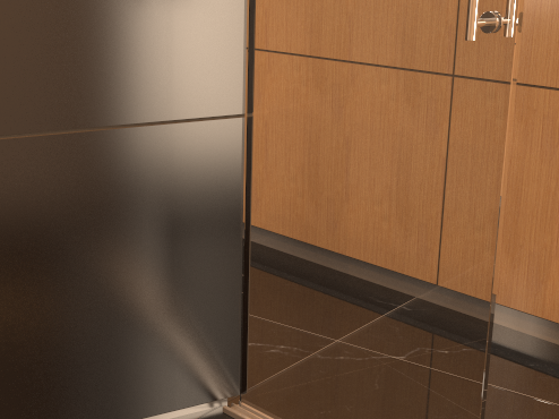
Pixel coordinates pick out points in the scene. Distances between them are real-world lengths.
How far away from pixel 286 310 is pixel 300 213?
0.99ft

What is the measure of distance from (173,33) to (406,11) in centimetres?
66

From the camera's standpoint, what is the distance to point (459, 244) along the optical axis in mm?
2402

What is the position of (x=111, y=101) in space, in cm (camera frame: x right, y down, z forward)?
(-45, -29, 265)

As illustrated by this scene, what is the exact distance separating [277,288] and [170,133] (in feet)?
1.79

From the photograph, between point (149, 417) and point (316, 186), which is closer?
point (316, 186)

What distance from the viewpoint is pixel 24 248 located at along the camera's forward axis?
2.61m

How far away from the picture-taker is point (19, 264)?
2611 mm

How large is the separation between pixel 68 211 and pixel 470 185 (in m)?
1.05

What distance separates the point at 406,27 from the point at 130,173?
2.77ft

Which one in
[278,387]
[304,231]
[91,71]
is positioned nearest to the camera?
[91,71]

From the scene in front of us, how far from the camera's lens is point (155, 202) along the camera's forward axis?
279 centimetres

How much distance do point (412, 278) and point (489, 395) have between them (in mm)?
959

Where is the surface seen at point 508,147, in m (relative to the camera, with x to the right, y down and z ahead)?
(0.51, -0.14, 2.28)

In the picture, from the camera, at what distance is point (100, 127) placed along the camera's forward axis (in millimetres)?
2654

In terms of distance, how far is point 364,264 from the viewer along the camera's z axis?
2.63 meters

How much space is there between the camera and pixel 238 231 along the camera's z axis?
9.75ft

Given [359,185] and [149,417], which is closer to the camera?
[359,185]

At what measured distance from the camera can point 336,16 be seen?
2567 mm

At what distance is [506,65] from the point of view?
87.9 inches

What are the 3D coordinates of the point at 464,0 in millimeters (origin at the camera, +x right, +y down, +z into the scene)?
(411, -466, 2284)

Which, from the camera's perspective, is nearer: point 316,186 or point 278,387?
point 316,186

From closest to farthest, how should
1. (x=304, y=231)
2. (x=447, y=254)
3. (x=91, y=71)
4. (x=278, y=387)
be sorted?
(x=447, y=254), (x=91, y=71), (x=304, y=231), (x=278, y=387)
